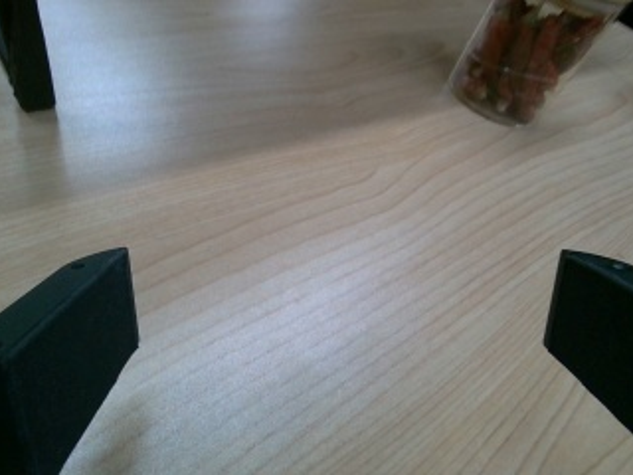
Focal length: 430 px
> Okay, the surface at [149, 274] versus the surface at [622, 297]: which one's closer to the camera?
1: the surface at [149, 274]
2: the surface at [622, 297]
2
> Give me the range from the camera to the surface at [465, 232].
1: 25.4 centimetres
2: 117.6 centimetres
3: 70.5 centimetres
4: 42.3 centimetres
1
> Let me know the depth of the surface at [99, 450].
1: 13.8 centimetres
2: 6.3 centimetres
1
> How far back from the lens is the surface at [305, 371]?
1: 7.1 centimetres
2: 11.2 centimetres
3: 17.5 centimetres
3
